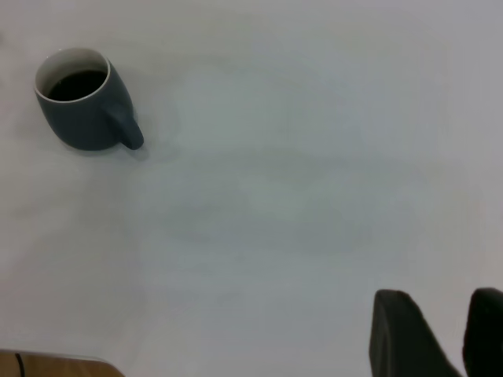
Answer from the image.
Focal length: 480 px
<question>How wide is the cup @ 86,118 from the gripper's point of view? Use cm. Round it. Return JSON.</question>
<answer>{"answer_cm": 9}</answer>
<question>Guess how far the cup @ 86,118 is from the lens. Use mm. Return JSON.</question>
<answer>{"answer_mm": 529}</answer>
